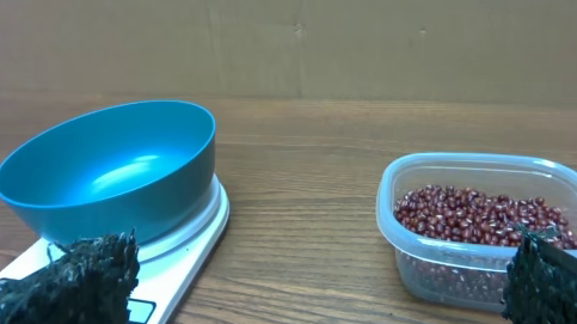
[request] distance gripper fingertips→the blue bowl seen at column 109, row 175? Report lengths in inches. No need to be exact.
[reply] ~14 in
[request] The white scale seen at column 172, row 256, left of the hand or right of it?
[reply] Left
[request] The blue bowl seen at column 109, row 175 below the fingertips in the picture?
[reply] No
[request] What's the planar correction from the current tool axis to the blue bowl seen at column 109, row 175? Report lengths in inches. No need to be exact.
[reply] 9 in left, then 6 in down
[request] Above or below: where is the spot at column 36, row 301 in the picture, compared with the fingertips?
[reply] Below
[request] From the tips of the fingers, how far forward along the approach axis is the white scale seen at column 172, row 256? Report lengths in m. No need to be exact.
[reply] ~0.16 m
